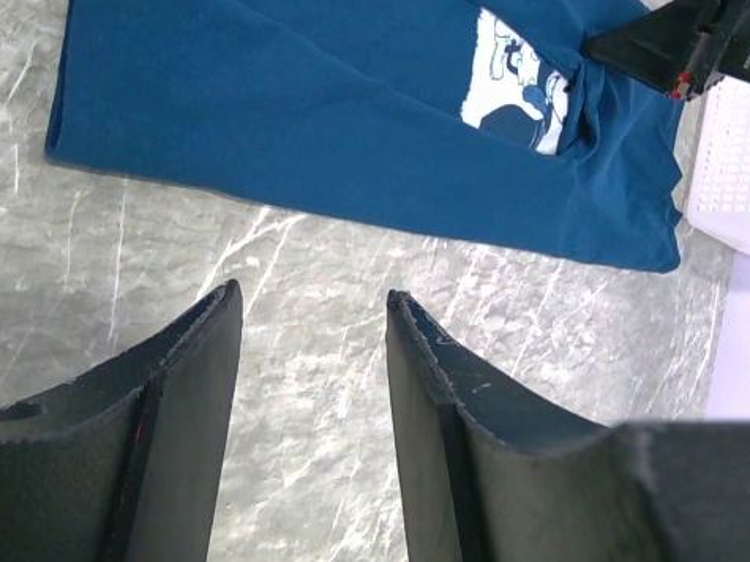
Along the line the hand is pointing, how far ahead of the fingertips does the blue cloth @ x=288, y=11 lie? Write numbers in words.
Two hundred eighteen millimetres.
